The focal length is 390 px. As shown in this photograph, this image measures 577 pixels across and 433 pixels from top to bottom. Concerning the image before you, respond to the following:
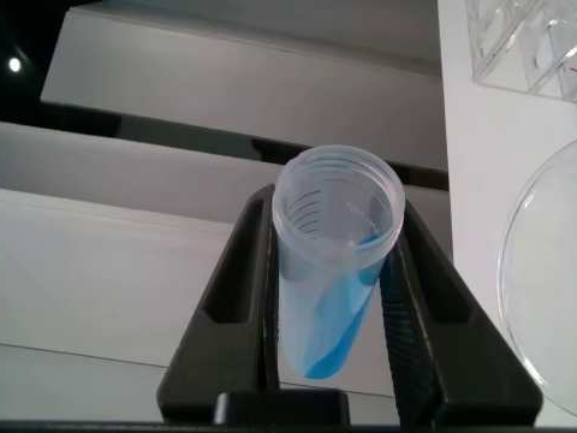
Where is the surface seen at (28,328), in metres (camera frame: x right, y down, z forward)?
(-0.688, 0.297, 1.020)

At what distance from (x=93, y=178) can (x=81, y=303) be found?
36.4 cm

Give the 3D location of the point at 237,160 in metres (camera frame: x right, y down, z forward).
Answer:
(-0.147, -0.161, 1.121)

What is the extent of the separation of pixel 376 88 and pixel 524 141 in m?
1.411

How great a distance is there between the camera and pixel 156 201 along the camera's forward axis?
3.766ft

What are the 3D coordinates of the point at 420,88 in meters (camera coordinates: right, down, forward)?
(0.558, -0.543, 1.641)

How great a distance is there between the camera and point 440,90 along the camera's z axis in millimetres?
1650

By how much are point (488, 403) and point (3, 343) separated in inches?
51.31

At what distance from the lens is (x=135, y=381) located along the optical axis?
102.4 cm

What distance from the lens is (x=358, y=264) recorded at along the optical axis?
0.305 feet

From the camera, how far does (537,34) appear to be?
0.721ft

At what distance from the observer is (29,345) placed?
1042 millimetres

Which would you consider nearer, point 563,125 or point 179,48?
point 563,125

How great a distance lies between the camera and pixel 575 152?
0.407ft

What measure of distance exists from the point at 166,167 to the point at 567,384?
1.104 metres

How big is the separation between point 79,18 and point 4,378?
1.310 m

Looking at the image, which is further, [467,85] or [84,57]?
[84,57]

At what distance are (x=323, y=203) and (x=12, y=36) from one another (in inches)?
136.46

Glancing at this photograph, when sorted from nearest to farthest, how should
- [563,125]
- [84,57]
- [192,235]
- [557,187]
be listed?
[557,187] < [563,125] < [192,235] < [84,57]

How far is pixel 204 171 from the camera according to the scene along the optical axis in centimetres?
111.8

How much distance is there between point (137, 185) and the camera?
44.59 inches

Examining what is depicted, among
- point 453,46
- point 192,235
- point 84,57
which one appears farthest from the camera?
point 84,57
